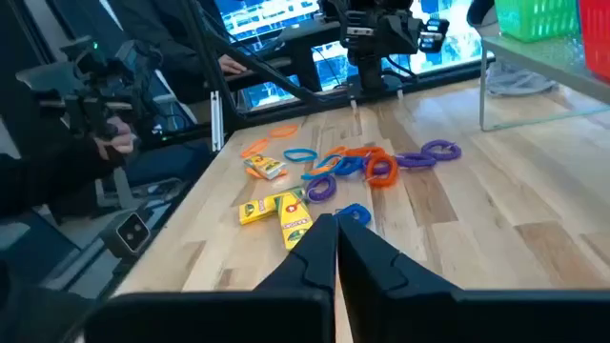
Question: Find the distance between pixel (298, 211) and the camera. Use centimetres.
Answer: About 38.2 cm from the camera.

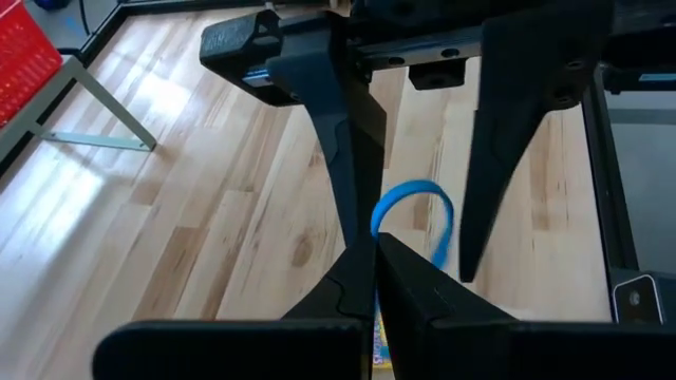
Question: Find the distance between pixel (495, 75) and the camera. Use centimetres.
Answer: About 9.7 cm from the camera.

